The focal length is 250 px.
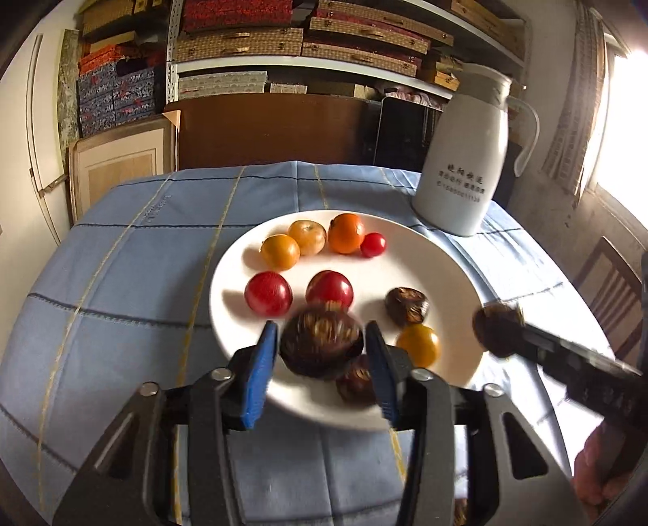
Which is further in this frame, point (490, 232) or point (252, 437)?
point (490, 232)

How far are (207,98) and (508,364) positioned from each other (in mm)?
1208

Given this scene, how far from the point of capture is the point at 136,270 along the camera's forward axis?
0.770ft

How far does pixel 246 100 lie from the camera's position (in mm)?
836

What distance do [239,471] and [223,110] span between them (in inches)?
44.28

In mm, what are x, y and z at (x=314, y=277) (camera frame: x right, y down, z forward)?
(-5, 10, 204)

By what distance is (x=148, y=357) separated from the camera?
0.165m

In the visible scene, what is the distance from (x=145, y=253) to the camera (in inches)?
10.18

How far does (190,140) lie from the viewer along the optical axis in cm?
86.6

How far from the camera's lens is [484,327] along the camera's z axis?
124 millimetres

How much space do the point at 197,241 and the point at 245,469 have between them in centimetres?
26.0

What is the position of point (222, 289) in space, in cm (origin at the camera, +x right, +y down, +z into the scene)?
(-8.2, 1.9, 19.7)

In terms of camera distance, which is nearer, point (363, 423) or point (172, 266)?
point (363, 423)

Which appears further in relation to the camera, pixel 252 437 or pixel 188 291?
pixel 188 291

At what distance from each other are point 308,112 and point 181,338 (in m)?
1.024

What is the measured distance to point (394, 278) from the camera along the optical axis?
26.9 centimetres

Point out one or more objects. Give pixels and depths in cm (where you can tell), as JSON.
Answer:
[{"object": "tall white jug", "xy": [462, 174], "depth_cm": 32.2}, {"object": "blurred dark water chestnut", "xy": [320, 344]}, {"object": "wooden chair", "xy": [612, 291]}, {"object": "white plate", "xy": [446, 259], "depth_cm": 26.4}]

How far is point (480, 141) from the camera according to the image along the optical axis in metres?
0.287
